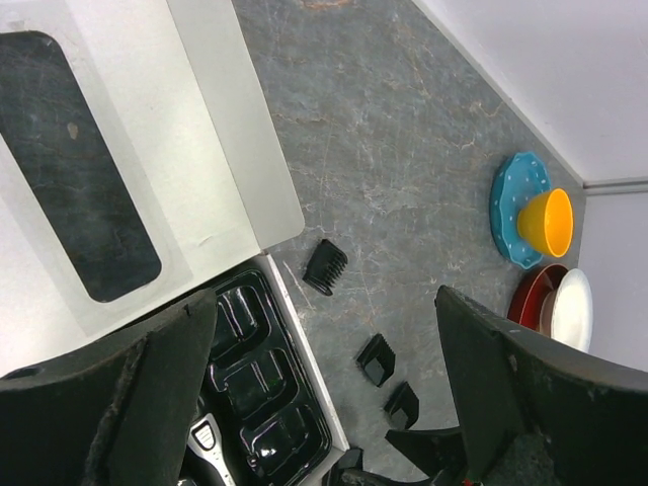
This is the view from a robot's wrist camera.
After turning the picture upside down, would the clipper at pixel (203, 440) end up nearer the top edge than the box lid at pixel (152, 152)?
Yes.
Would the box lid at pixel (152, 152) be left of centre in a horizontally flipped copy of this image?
No.
